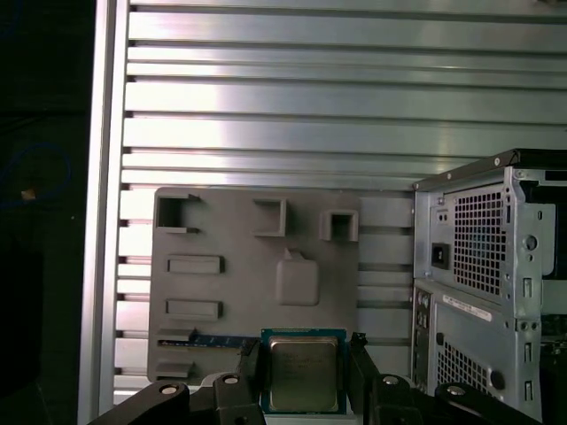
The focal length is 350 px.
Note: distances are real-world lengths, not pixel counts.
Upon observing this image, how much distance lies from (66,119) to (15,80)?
9.45 inches

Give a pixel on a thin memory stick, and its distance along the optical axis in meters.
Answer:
[213,340], 0.359 meters

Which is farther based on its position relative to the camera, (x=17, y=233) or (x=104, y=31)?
(x=17, y=233)

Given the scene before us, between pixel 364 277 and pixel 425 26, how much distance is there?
286 mm

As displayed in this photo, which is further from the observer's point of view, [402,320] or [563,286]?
[402,320]

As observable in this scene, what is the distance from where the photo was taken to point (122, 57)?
1.267ft

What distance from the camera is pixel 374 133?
383mm

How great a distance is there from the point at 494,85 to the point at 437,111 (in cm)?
7.1

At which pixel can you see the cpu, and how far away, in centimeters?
(303, 374), 15.3 centimeters

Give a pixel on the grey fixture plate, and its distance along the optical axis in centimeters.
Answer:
(256, 266), 37.2 centimeters

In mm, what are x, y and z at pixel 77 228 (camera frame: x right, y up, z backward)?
(-730, -41, -1243)

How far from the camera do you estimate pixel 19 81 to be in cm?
126.3

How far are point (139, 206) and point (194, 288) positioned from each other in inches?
4.25

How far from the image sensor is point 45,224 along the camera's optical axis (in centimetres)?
124.4

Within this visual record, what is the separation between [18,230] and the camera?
1242 millimetres

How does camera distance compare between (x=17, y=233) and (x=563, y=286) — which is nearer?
(x=563, y=286)

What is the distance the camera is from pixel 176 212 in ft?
1.222

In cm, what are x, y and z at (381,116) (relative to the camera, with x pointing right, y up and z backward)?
(10.9, 11.1, -38.4)

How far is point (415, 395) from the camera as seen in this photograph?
0.108 metres

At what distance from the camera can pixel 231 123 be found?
15.15 inches
